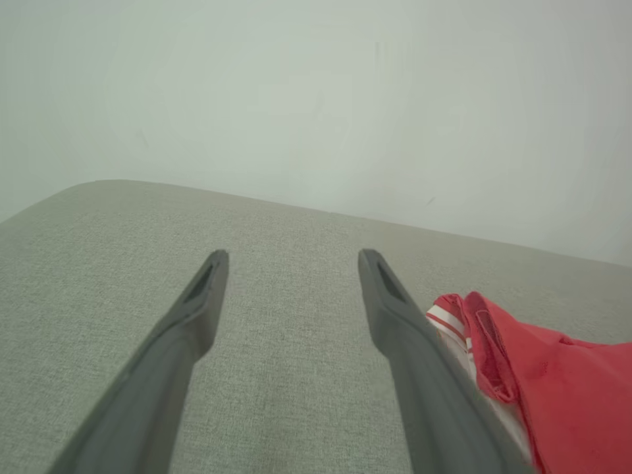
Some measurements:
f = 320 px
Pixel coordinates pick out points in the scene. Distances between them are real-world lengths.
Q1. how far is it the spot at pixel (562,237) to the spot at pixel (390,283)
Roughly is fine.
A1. 809 millimetres

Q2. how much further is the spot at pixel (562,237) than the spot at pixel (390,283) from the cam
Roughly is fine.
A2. 626 millimetres

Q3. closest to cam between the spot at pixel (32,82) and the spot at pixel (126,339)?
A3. The spot at pixel (126,339)

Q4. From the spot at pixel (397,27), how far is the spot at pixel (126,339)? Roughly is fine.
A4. 592 millimetres

